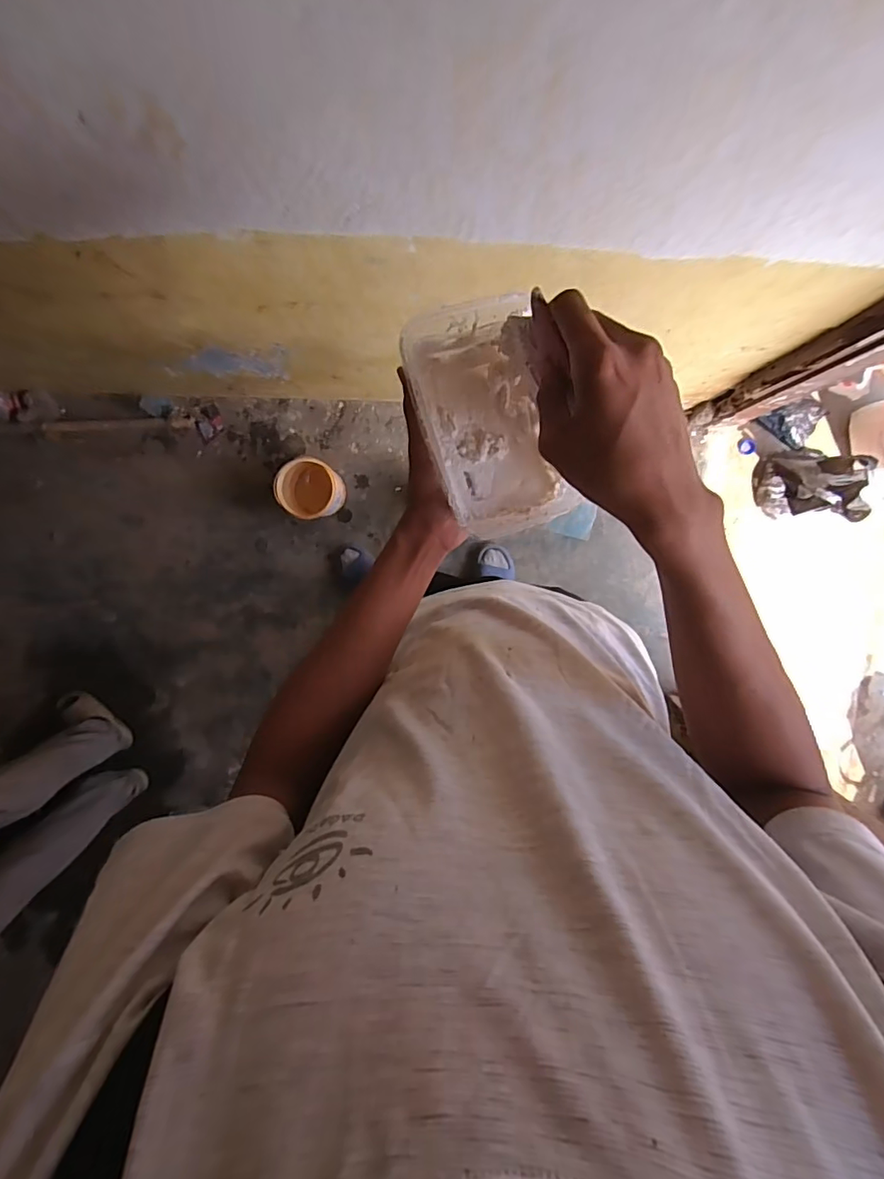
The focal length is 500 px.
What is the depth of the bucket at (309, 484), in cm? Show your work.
Edges: (273, 489), (346, 489)
Physical span: about 21.0 cm
Span in the image = 346 - 273 = 73 px
Depth = focal length * physical span / span in the image = 500 * 21.0 / 73 = 143.8 cm
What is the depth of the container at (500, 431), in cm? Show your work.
Edges: (458, 305), (518, 533)
Physical span: about 19.3 cm
Span in the image = sqrt((518 - 458)^2 + (533 - 305)^2) = 236 px
Depth = focal length * physical span / span in the image = 500 * 19.3 / 236 = 40.9 cm
